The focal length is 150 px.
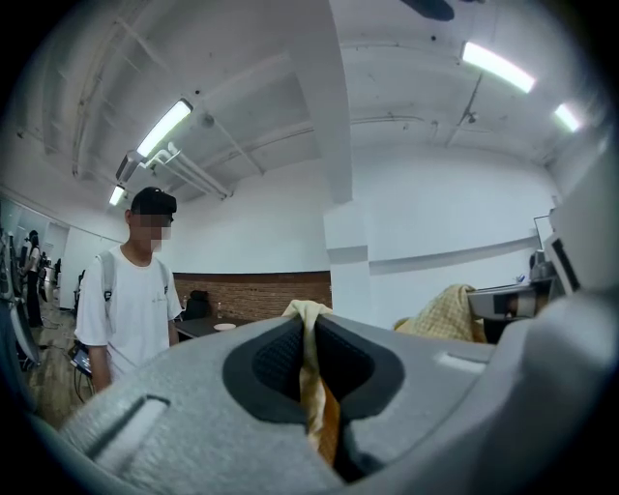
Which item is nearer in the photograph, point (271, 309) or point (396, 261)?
point (396, 261)

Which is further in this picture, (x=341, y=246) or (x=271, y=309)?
(x=271, y=309)

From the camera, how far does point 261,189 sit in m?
2.174

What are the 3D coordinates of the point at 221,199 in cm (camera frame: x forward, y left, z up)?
(236.5, 160.2, 80.2)

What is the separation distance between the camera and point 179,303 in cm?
220.6

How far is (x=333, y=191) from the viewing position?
138.5 centimetres

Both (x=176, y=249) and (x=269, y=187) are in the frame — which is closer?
(x=269, y=187)

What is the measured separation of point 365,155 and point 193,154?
2739 millimetres

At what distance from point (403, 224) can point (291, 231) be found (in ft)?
4.521

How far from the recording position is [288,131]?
1690mm

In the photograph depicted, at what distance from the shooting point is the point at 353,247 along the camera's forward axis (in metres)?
1.401

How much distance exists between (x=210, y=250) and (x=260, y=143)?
186.3 cm

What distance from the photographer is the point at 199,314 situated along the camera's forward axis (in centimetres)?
185.4

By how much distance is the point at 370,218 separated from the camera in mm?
1632

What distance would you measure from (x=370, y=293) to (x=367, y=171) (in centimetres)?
154.6

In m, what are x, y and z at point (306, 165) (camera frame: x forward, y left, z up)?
(2.080, 0.057, 1.196)

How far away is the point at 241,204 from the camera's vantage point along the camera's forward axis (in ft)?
7.226
